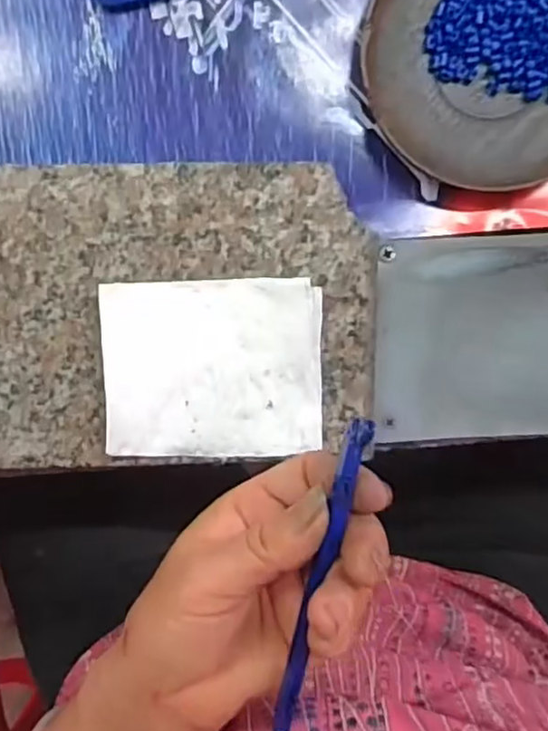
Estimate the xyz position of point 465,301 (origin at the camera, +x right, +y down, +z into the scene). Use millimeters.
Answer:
(87, -29, 300)

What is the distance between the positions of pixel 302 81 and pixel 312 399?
144 mm

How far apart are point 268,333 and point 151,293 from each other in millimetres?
53

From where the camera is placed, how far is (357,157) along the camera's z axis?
299 millimetres

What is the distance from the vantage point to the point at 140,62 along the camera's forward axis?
290mm

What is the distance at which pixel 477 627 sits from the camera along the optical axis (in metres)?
0.390

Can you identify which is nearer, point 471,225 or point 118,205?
point 118,205

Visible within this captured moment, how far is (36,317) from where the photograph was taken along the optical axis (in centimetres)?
27.6

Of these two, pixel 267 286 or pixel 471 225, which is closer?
pixel 267 286

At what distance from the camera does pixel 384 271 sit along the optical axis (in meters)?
0.299

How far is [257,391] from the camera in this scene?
28.3 cm

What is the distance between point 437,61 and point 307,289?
4.71 inches

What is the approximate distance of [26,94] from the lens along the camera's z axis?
0.288 metres

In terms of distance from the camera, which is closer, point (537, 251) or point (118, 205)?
point (118, 205)

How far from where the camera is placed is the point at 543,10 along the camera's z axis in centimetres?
28.5

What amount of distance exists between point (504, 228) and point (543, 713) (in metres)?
0.234

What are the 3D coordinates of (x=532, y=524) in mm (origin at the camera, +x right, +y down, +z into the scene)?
(192, 119, 492)

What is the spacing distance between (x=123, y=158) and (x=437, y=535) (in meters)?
0.385

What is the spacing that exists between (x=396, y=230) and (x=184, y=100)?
0.374 ft

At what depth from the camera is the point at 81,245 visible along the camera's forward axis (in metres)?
0.273

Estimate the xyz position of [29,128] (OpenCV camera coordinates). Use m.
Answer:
(-0.113, -0.110, 0.290)
